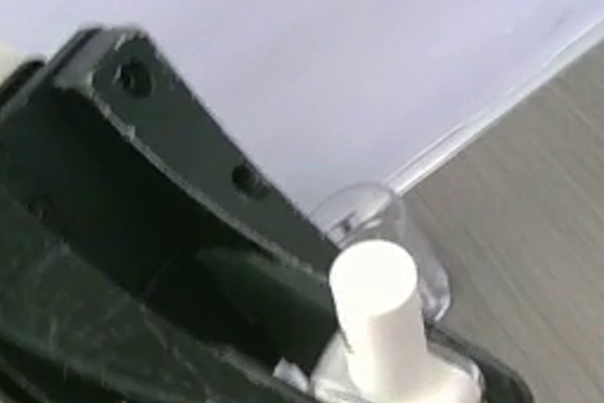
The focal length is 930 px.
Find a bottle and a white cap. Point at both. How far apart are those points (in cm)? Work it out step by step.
Bottle: pixel (380, 373), depth ≈ 18.1 cm
White cap: pixel (373, 276), depth ≈ 16.5 cm
Offset across the image ≈ 1.8 cm
Depth offset = 18.1 - 16.5 = 1.6 cm
Straight-line distance = √(offset across the image² + depth offset²) = √(1.8² + 1.6²) = 2.4 cm
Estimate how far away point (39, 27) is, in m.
0.599
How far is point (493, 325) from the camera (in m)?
0.621
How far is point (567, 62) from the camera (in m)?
0.714
